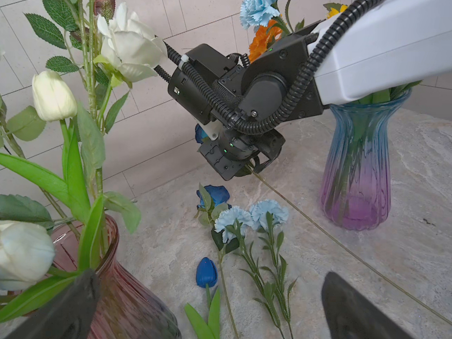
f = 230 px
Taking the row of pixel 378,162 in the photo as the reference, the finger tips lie below it.
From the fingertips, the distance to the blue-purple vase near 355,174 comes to 338 mm.
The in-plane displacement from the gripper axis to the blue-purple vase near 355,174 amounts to 218 mm to the right and 112 mm down.
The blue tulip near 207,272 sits 374 mm from the camera.
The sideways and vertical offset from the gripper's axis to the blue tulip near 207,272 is 7 mm to the left and 253 mm down.
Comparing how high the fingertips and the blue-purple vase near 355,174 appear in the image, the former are lower.
